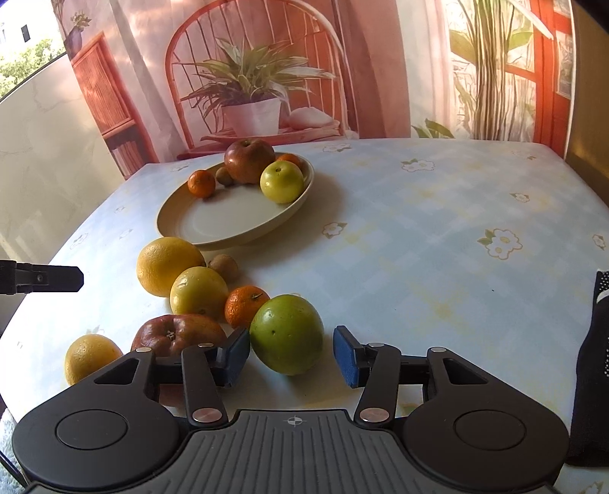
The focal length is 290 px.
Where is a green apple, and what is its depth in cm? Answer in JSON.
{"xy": [286, 330], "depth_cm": 13.0}
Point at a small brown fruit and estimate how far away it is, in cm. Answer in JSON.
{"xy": [223, 263], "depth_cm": 23.4}
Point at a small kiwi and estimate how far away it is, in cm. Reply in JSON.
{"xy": [223, 177], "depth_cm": 36.9}
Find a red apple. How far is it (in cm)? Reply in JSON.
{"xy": [246, 157], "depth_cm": 32.4}
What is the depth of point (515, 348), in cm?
13.9
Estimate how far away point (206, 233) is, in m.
0.30
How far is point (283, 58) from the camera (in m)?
0.44
